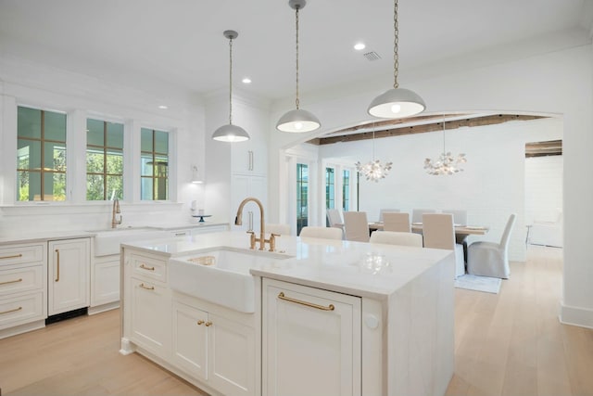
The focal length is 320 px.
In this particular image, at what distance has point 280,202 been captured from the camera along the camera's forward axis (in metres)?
5.52

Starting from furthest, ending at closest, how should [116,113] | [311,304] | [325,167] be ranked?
[325,167], [116,113], [311,304]

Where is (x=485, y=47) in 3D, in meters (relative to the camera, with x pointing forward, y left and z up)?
(3.60, -2.11, 1.68)

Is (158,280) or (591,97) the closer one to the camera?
(158,280)

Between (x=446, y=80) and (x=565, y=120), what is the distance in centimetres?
130

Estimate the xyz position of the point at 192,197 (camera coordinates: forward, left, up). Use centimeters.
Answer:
(509, 165, 1)

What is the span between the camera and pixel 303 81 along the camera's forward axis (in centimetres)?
460

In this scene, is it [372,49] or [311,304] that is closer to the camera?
[311,304]

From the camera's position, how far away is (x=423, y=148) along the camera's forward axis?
292 inches

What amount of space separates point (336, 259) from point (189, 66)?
334 cm

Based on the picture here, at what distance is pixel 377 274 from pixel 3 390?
2553 mm

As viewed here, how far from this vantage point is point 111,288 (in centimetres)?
362

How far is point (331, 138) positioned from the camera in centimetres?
809

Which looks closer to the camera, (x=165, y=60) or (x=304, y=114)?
(x=304, y=114)

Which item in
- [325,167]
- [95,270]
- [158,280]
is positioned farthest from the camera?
[325,167]

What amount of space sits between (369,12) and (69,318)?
14.0ft

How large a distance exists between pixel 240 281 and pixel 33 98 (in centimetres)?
351

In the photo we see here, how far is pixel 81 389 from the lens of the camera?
214 cm

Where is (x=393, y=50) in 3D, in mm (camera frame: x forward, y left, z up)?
(3660, -1103, 1679)

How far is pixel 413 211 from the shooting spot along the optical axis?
7.12 m

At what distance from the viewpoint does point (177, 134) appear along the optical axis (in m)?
4.89

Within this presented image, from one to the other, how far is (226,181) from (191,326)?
10.2ft

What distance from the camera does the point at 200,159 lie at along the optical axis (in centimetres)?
518
